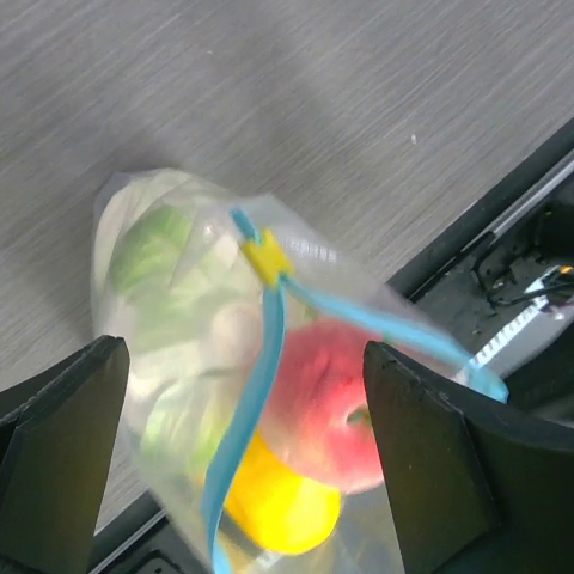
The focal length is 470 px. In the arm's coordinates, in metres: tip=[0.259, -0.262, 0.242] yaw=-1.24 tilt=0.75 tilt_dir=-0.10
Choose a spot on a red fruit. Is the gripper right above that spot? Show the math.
Red fruit: pixel (316, 427)
Going straight down, the gripper lands at: (139, 256)
Offset right in the picture ≈ 0.035 m
Offset up in the picture ≈ -0.042 m
Picture right, in the arm's axes = (cos(yaw), sin(yaw)) = (cos(-1.24), sin(-1.24)) = (0.325, -0.946)
Picture up, in the arm's axes = (-sin(yaw), cos(yaw)) = (0.946, 0.325)
Move = offset right · picture right + offset up · picture up = 0.035 · (0.325, -0.946) + (-0.042) · (0.946, 0.325) = (-0.028, -0.047) m
New position = tip + move = (0.259, -0.262) + (-0.028, -0.047) = (0.231, -0.309) m
Length of the move = √((-0.028)² + (-0.047)²) = 0.055 m
Lined up (within 0.02 m)? 0.055 ≥ 0.02, so no
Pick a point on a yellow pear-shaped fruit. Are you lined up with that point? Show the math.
Yellow pear-shaped fruit: pixel (284, 511)
Going straight down, the gripper lands at: (139, 256)
Offset right in the picture ≈ 0.037 m
Offset up in the picture ≈ -0.102 m
Picture right, in the arm's axes = (cos(yaw), sin(yaw)) = (cos(-1.24), sin(-1.24)) = (0.325, -0.946)
Picture up, in the arm's axes = (-sin(yaw), cos(yaw)) = (0.946, 0.325)
Move = offset right · picture right + offset up · picture up = 0.037 · (0.325, -0.946) + (-0.102) · (0.946, 0.325) = (-0.084, -0.068) m
New position = tip + move = (0.259, -0.262) + (-0.084, -0.068) = (0.175, -0.330) m
Length of the move = √((-0.084)² + (-0.068)²) = 0.108 m
Lined up (within 0.02 m)? 0.108 ≥ 0.02, so no
